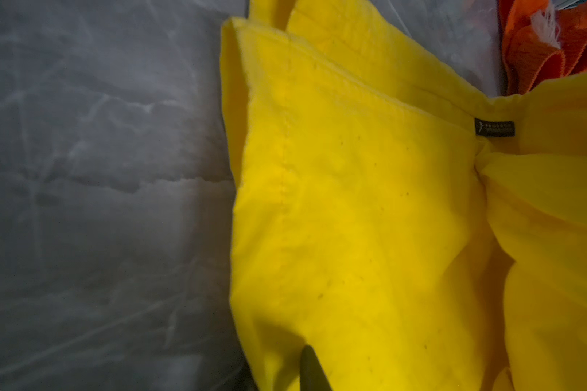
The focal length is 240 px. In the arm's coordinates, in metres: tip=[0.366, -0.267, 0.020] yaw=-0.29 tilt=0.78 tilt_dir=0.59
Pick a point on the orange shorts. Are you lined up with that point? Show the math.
Orange shorts: at (552, 48)
Spot straight below the gripper: (280, 362)
Gap right in the picture ≈ 0.286 m
Gap up in the picture ≈ 0.221 m
Picture right, in the arm's axes = (cos(yaw), sin(yaw)) = (cos(-0.29), sin(-0.29)) = (0.958, -0.286)
Picture up, in the arm's axes = (-sin(yaw), cos(yaw)) = (0.286, 0.958)
Move = gap right × picture right + gap up × picture up = 0.286 × (0.958, -0.286) + 0.221 × (0.286, 0.958) = (0.337, 0.130) m
Target = tip + move = (0.366, -0.267) + (0.337, 0.130) = (0.703, -0.137) m
Length of the move = √(0.337² + 0.130²) = 0.361 m
Lined up (within 0.02 m)? 0.361 ≥ 0.02, so no
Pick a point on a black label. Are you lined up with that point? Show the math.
Black label: at (495, 128)
Spot straight below the gripper: (280, 362)
Gap right in the picture ≈ 0.200 m
Gap up in the picture ≈ 0.134 m
Picture right, in the arm's axes = (cos(yaw), sin(yaw)) = (cos(-0.29), sin(-0.29)) = (0.958, -0.286)
Picture up, in the arm's axes = (-sin(yaw), cos(yaw)) = (0.286, 0.958)
Move = gap right × picture right + gap up × picture up = 0.200 × (0.958, -0.286) + 0.134 × (0.286, 0.958) = (0.230, 0.071) m
Target = tip + move = (0.366, -0.267) + (0.230, 0.071) = (0.596, -0.196) m
Length of the move = √(0.230² + 0.071²) = 0.241 m
Lined up (within 0.02 m)? 0.241 ≥ 0.02, so no
